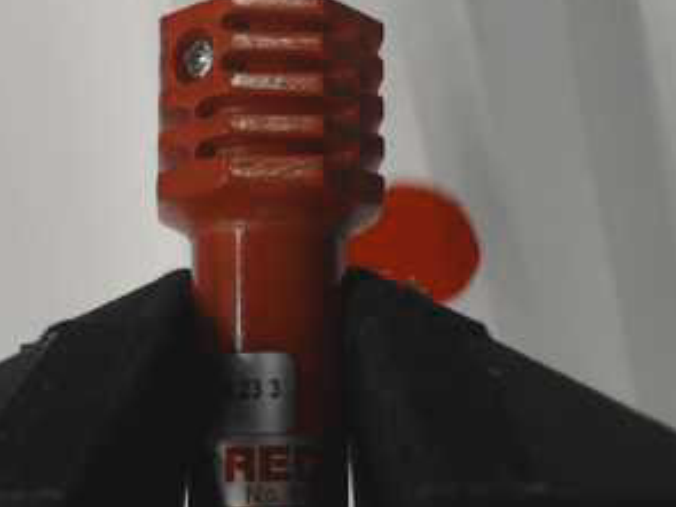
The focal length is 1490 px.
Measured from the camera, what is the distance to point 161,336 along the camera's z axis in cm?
12.7

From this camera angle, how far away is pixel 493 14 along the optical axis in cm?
21.2

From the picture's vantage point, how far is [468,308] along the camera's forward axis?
20.7 cm

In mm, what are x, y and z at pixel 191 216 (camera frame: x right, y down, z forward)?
(-15, -4, 153)

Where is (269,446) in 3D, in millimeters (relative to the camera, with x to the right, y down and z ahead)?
(-7, 19, 145)

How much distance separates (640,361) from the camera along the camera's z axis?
224 mm

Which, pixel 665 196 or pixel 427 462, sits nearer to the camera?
pixel 427 462

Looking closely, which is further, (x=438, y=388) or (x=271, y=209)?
(x=271, y=209)

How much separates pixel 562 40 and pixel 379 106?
0.062 metres

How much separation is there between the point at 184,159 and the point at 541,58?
0.245 ft

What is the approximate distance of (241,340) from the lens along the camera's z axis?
5.83 inches

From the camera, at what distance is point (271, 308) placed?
14.9 cm

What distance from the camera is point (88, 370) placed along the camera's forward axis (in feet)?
0.369

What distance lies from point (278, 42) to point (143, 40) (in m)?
0.084

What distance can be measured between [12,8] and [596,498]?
16.9 centimetres

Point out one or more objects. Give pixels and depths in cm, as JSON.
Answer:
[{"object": "handle", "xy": [269, 292], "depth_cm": 14.9}]

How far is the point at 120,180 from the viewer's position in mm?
229

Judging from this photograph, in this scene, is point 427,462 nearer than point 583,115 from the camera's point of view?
Yes
